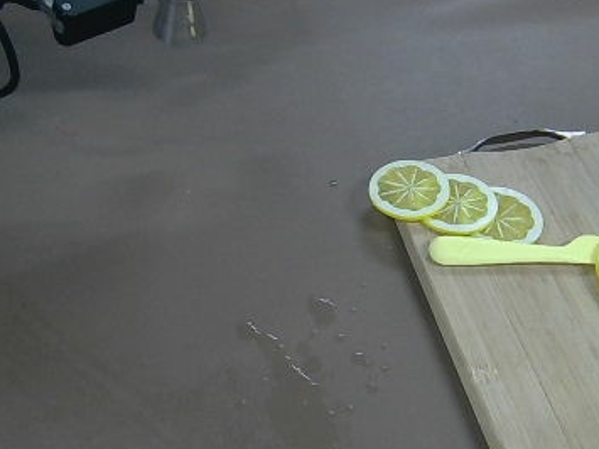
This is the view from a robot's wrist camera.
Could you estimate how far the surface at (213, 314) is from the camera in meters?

~0.528 m

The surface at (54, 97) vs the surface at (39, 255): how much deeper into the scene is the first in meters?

~0.105 m

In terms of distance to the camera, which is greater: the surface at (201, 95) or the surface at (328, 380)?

the surface at (201, 95)

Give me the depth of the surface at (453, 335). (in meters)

~0.510 m

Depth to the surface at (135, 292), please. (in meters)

~0.536 m

